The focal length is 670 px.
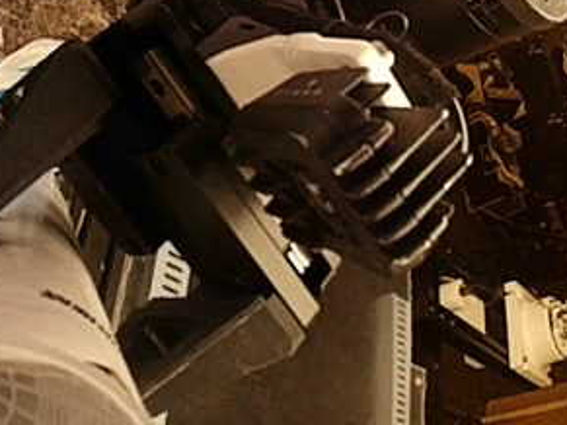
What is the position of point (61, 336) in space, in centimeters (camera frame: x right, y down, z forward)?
(-3.4, 2.0, 9.8)

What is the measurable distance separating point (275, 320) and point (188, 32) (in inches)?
3.34

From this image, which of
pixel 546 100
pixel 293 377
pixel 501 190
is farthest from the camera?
pixel 546 100

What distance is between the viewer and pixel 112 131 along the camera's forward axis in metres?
0.20

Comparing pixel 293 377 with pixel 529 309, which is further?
pixel 529 309

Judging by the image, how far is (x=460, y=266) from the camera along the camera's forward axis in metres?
0.99

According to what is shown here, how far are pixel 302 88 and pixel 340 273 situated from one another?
2.147ft

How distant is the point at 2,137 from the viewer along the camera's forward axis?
154mm

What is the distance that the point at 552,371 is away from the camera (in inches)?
43.03

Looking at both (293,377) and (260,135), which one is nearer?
(260,135)

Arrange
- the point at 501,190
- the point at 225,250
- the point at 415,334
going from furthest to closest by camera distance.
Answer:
the point at 501,190 → the point at 415,334 → the point at 225,250

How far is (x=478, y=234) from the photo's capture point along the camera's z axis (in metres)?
3.12

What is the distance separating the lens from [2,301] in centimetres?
10.6

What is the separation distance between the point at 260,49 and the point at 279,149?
4.9 cm

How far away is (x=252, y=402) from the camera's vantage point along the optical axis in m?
0.60

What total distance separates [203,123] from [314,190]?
2.42 inches

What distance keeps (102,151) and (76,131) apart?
40 millimetres

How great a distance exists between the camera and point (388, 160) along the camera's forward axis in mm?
113

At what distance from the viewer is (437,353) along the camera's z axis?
89.3 centimetres

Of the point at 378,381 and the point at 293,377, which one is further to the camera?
the point at 378,381

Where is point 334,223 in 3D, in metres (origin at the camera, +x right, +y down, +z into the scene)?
(0.010, 0.002, 0.133)

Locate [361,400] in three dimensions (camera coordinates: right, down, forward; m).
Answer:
(0.091, 0.210, 0.735)

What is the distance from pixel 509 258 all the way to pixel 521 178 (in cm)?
43.9
